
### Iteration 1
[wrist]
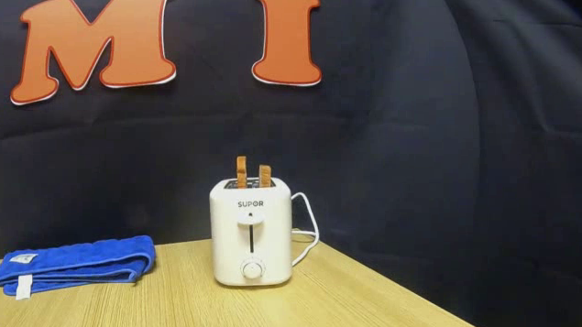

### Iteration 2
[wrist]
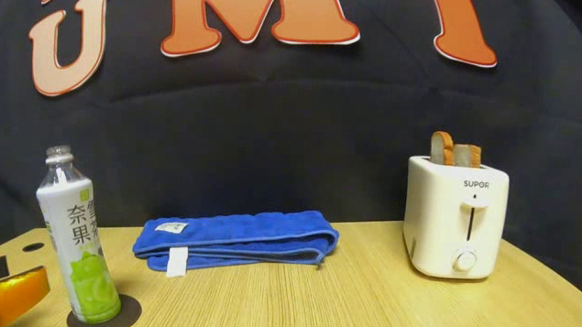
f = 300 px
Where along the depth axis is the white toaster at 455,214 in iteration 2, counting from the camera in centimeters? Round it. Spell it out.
thirty-four centimetres

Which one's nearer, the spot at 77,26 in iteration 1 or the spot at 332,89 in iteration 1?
the spot at 77,26 in iteration 1

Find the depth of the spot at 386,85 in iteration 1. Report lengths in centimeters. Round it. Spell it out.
seventy-six centimetres

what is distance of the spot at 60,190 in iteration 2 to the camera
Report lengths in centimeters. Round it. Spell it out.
twenty-one centimetres

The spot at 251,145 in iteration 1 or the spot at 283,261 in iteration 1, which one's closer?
the spot at 283,261 in iteration 1

